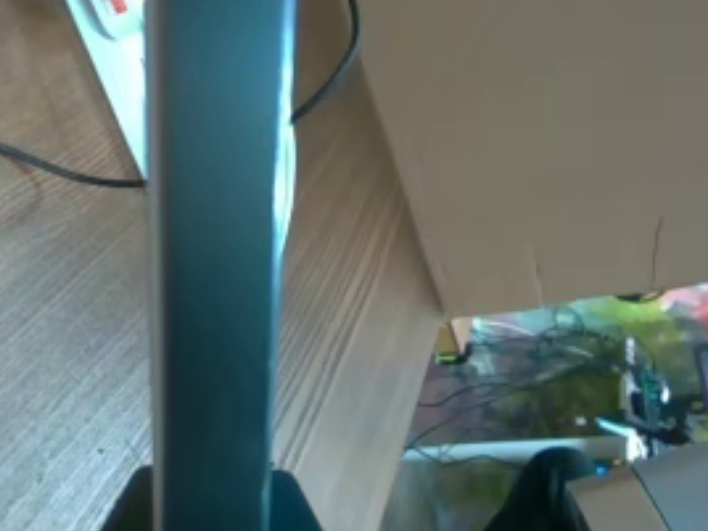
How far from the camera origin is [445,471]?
2.436 metres

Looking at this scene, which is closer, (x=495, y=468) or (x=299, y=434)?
(x=299, y=434)

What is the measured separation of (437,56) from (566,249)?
0.243 m

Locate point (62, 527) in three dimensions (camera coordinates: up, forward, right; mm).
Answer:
(-126, 403, -140)

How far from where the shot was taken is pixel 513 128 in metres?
0.872

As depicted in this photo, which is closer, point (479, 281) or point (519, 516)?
point (479, 281)

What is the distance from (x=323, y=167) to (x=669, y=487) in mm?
640

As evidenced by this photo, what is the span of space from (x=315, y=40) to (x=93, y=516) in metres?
0.490

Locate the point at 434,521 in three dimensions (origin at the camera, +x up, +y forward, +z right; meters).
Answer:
(-0.718, 2.527, 0.213)

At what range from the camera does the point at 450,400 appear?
2.543 metres

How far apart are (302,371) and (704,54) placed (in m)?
0.452

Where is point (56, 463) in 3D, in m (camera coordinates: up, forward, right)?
(-0.097, 0.406, -0.145)

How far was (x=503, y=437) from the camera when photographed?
2465 mm

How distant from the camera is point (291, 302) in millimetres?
661

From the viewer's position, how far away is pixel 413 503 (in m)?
2.515

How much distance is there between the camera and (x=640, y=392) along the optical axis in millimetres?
2329

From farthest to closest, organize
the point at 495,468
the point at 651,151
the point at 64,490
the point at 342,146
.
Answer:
the point at 495,468 → the point at 651,151 → the point at 342,146 → the point at 64,490

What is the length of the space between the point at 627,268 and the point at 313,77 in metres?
0.387

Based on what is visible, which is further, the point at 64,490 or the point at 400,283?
the point at 400,283

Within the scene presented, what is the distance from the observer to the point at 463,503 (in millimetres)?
2460

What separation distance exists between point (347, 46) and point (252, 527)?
2.683 feet

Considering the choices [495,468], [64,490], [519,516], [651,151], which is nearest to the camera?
[64,490]

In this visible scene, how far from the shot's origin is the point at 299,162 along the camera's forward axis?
70.7cm
